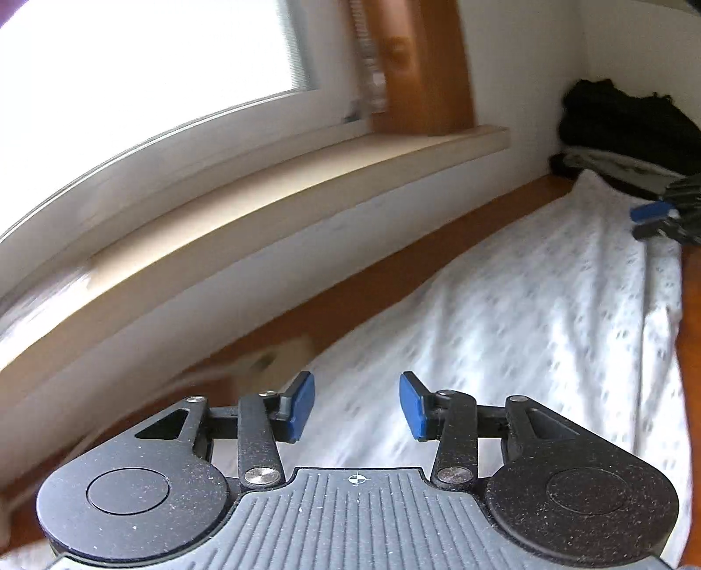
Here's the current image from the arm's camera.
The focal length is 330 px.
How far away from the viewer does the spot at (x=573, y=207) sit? 0.348m
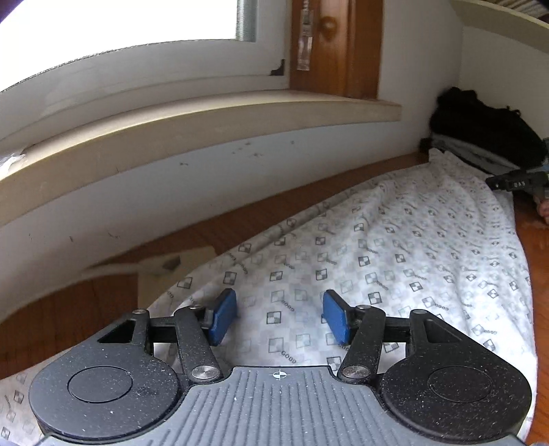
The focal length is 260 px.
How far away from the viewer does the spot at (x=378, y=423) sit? 0.041m
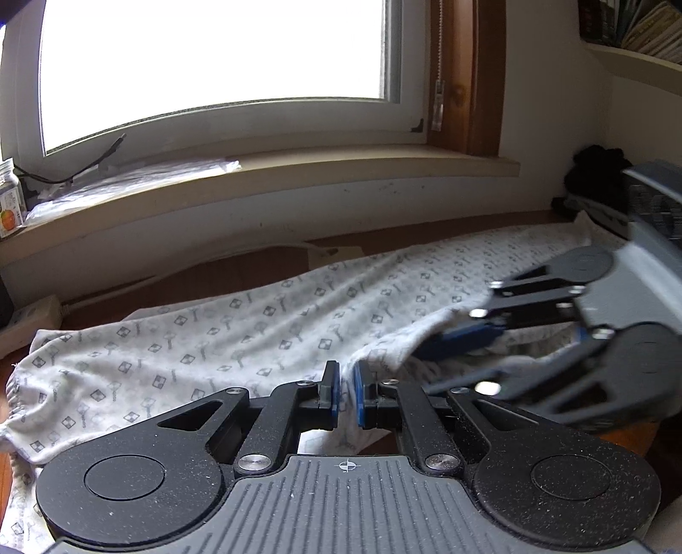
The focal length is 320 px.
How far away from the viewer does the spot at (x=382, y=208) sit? 0.437m
